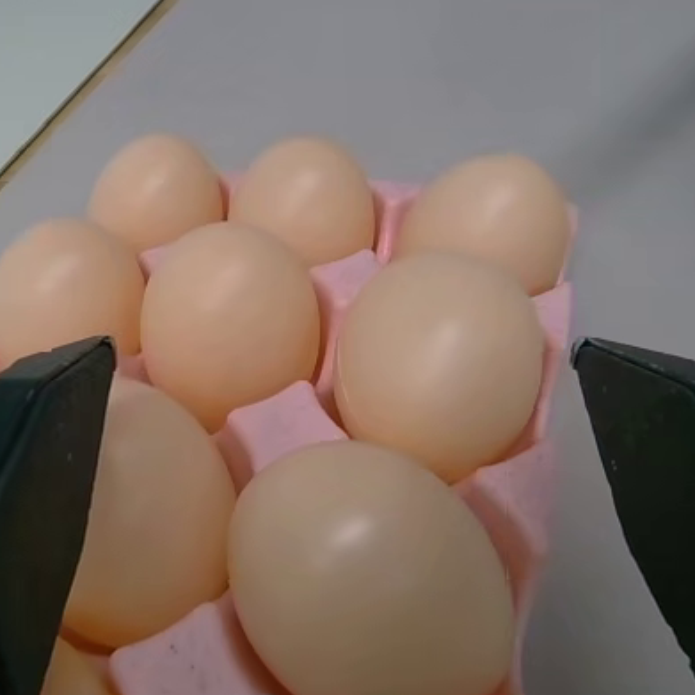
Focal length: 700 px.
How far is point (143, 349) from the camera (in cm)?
14.3
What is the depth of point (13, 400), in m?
0.075
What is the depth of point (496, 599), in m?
0.096
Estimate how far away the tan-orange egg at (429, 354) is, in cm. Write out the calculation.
Actual span ≈ 3.6 cm
Opposite edges: (348, 316), (534, 403)
Apparent span = √((534 - 348)² + (403 - 316)²) = 205 px
Depth = focal length · actual span / apparent span = 700 · 3.6 / 205 = 12.3 cm
